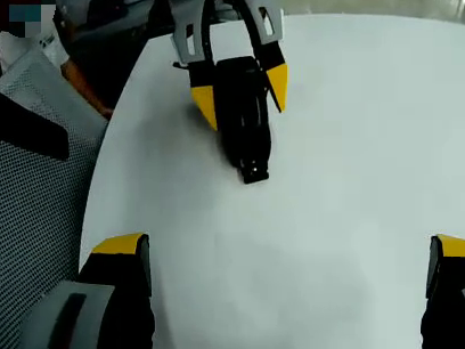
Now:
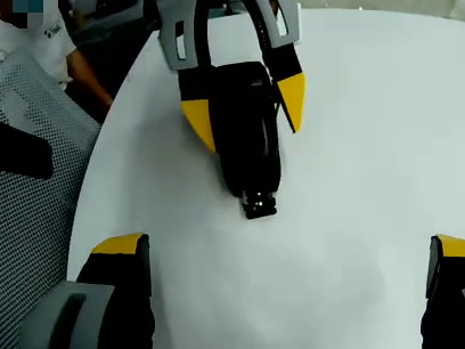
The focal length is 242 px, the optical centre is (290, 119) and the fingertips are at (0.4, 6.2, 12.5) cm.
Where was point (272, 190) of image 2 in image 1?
[265, 158]
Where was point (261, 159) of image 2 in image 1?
[255, 130]
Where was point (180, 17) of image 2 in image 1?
[190, 21]
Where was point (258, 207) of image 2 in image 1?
[253, 172]
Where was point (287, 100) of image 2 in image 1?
[274, 86]
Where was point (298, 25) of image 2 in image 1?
[281, 26]
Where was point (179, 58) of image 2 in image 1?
[189, 54]
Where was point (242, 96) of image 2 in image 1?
[238, 81]
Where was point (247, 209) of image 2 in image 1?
[245, 173]
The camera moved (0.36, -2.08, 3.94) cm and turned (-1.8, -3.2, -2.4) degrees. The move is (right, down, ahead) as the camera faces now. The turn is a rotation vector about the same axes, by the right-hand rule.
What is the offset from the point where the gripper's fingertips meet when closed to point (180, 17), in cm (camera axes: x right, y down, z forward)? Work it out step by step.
In image 1: (190, 21)
Lens distortion: significant, but it mostly cancels in the depth
Without the rotation = (190, 21) rotated by (1.8, 3.2, 2.4) degrees = (209, 10)
Parallax in x = 209 - 180 = 29 px
Pixels from centre = 209 - 290 = -81 px
Depth = (focal length * move right - pixels from centre * move ahead) / parallax = (242 * 0.36 - (-81) * 3.94) / 29 = (87.12 - (-319.14)) / 29 = 406.26 / 29 = 14.0 cm
Right of the camera ~ -7.4 cm
Down from the camera ~ -6.8 cm
Offset = (right, down, depth) - fingertips = (-7.4, -6.8, 14.0) - (0.4, 6.2, 12.5) = (-7.8, -13.0, 1.5) cm
If I closed now, would that point be between the fingertips? no
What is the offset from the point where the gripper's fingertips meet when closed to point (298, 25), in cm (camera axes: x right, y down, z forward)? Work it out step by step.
In image 1: (281, 26)
Lens distortion: small
Without the rotation = (281, 26) rotated by (1.8, 3.2, 2.4) degrees = (299, 17)
Parallax in y = 17 - 25 = -8 px, too small to triangulate
Depth ~ 15.8 cm
Right of the camera ~ 0.5 cm
Down from the camera ~ -6.5 cm
Offset = (right, down, depth) - fingertips = (0.5, -6.5, 15.8) - (0.4, 6.2, 12.5) = (0.1, -12.7, 3.3) cm
If I closed now, would that point be between the fingertips? no
